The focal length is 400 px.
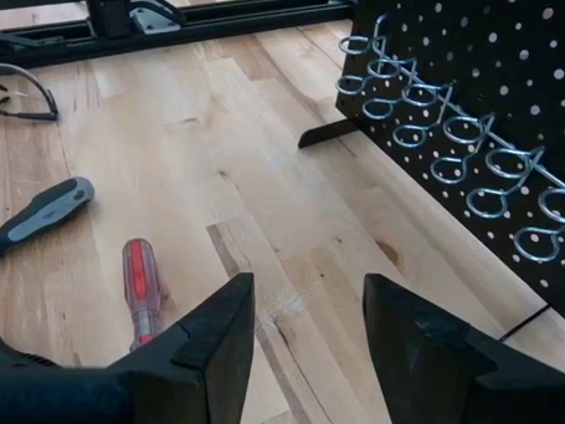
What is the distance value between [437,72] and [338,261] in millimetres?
170

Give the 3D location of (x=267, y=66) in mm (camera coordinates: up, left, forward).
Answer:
(193, 20, 534)

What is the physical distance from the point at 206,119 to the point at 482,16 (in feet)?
0.926

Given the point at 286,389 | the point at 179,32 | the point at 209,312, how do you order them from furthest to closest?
1. the point at 179,32
2. the point at 286,389
3. the point at 209,312

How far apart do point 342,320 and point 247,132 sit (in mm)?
233

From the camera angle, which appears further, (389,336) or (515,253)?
(515,253)

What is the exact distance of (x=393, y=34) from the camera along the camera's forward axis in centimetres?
34.6

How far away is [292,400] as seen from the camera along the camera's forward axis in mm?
260

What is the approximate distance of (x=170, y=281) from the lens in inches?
12.24

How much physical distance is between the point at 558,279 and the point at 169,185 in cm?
32.9

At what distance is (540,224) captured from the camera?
0.948 feet

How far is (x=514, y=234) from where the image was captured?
311 millimetres

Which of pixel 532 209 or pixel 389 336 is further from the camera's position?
pixel 532 209

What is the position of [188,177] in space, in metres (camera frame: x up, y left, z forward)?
(0.034, 0.092, 0.388)

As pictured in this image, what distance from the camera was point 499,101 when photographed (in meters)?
0.285

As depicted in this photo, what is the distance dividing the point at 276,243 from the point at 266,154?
0.113 metres

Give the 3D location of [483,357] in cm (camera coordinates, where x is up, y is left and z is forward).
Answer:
(-2.3, -3.1, 6.2)

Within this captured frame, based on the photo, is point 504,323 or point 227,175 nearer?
point 504,323

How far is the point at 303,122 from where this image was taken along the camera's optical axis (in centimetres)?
45.9

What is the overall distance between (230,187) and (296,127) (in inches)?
4.67

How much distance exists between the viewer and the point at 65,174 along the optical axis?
1.238ft

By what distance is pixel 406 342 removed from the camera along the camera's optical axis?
0.258 feet

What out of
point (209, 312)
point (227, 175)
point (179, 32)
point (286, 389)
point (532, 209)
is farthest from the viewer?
point (179, 32)
